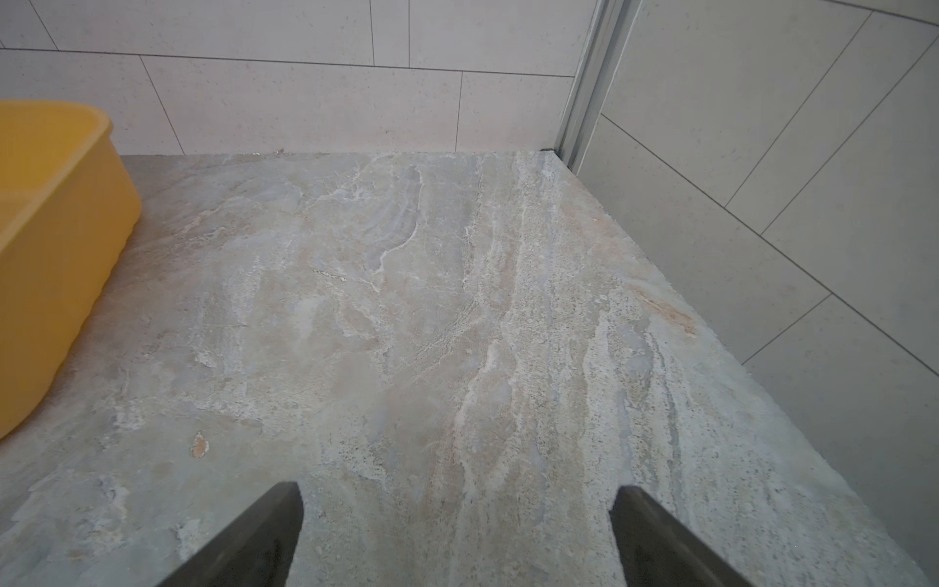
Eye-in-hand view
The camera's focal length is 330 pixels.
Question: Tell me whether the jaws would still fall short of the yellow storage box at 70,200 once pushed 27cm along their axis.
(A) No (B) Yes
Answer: (A) No

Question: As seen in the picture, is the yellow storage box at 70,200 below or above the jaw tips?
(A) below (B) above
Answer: (B) above

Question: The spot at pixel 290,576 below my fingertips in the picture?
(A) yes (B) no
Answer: (A) yes

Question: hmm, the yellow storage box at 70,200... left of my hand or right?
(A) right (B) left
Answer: (B) left

